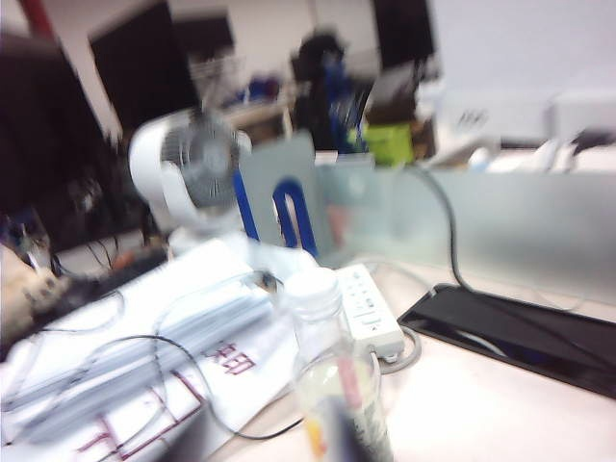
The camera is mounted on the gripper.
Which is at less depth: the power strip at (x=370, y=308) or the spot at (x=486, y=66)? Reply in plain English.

Of the two, the power strip at (x=370, y=308) and the spot at (x=486, y=66), the one nearest the camera is the power strip at (x=370, y=308).

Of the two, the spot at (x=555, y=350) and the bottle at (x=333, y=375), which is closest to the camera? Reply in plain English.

In this photo, of the spot at (x=555, y=350) and the bottle at (x=333, y=375), the one closer to the camera is the bottle at (x=333, y=375).

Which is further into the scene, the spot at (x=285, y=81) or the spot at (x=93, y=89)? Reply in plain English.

In this photo, of the spot at (x=285, y=81) and the spot at (x=93, y=89), the more distant one is the spot at (x=285, y=81).

